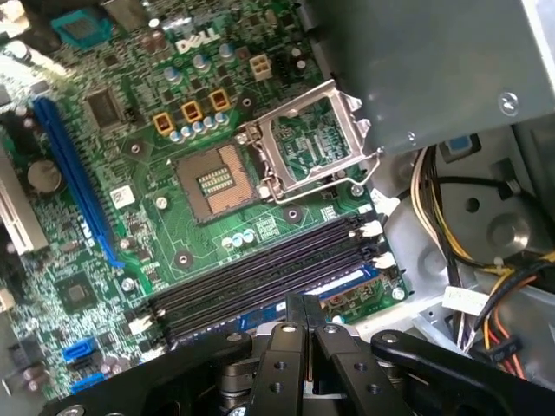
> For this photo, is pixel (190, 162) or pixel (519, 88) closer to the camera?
pixel (519, 88)
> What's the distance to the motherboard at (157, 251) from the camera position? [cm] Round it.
roughly 22cm
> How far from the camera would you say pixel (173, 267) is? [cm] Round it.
roughly 22cm
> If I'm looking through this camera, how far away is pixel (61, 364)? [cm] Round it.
roughly 22cm
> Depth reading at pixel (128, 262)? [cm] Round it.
roughly 22cm
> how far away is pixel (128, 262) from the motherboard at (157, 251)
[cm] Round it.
roughly 2cm
